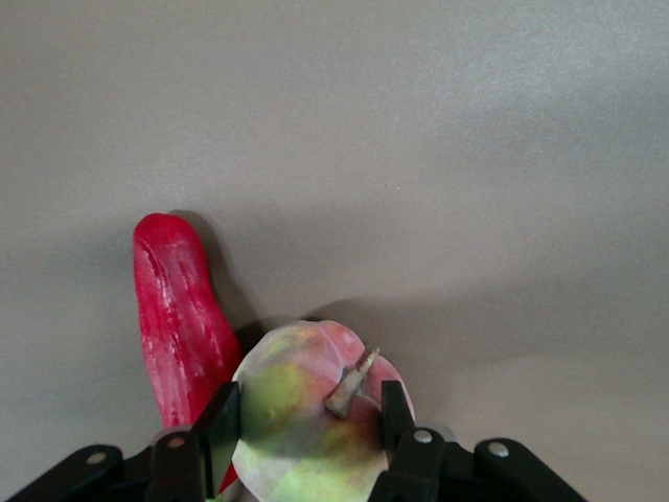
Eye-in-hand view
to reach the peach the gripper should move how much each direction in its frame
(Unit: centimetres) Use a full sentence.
To touch the peach, the robot must shift its gripper 0.2 cm left, 0.1 cm down and 3.3 cm back.
